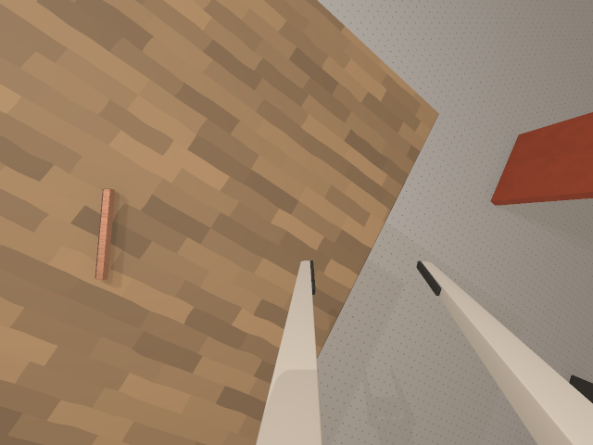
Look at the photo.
[INFO] delta to the driver bit (gripper frame): 18.1 cm to the left; 0.1 cm up; 3.3 cm forward
[INFO] pixel (105,133) vertical alignment error from the tool axis, hand camera: 6.6 cm up
[INFO] pixel (195,235) horizontal offset from tool tip: 12.6 cm to the left
[INFO] pixel (162,156) side relative to gripper (left/right): left
[INFO] pixel (105,133) lateral offset from jaws: 18.6 cm to the left
[INFO] pixel (105,133) forward distance from tips along the tool axis: 7.2 cm
